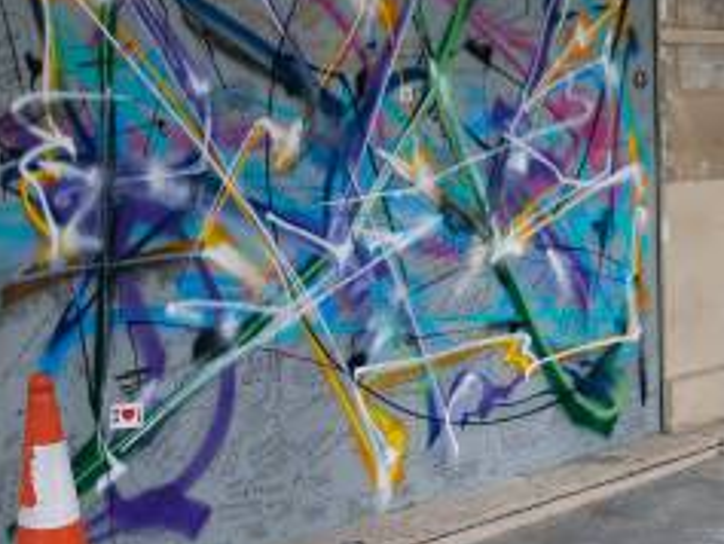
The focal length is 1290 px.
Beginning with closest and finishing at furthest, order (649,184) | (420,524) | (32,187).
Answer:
(32,187) < (420,524) < (649,184)

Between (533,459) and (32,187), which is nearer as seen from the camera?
(32,187)

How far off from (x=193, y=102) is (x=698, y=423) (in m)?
2.96

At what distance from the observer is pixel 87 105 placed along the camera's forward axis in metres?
4.06

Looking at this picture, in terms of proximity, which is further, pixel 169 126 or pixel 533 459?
pixel 533 459

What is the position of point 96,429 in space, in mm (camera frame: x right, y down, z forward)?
(-800, 476, 4187)

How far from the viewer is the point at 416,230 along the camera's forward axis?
4850mm

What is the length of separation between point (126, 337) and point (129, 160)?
1.82ft

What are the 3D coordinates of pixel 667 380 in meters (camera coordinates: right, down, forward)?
(1.39, 0.50, 5.80)

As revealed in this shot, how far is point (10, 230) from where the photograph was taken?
3.96m

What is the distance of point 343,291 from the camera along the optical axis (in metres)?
4.67

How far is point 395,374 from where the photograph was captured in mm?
4833

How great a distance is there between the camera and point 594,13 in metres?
5.32

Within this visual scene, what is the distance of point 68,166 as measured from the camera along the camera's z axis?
4.05m

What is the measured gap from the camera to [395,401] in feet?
15.9

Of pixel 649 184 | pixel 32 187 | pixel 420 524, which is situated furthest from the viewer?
pixel 649 184

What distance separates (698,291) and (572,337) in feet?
2.76

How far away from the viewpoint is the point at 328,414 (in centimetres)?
467

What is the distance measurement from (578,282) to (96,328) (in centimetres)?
212

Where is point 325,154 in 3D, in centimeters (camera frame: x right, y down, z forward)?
(-12, -41, 458)

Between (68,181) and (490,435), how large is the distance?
2.00 meters

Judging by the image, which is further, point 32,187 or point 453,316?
point 453,316

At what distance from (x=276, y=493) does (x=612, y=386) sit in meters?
1.72
